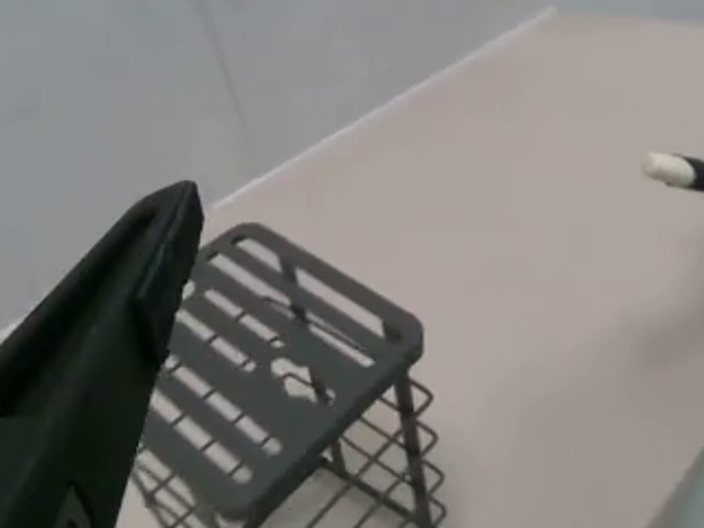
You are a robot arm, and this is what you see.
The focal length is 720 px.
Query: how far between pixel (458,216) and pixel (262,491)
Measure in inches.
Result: 18 inches
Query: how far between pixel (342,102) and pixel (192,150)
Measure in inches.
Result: 8 inches
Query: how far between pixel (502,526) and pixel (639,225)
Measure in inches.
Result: 12 inches
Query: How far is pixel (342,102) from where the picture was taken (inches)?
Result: 34 inches
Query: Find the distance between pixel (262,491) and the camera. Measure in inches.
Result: 10 inches
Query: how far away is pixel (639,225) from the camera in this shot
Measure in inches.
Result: 24 inches
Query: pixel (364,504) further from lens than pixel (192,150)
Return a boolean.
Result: false
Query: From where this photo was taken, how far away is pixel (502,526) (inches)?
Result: 16 inches
